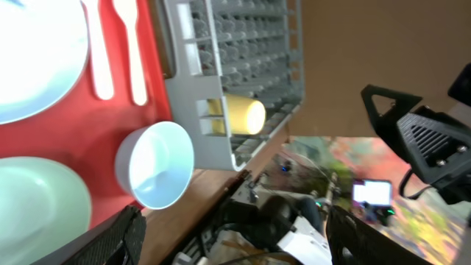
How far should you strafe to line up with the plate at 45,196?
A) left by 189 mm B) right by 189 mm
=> A
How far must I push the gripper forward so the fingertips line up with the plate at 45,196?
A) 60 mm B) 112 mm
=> B
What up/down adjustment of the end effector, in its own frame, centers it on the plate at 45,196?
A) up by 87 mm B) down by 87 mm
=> B
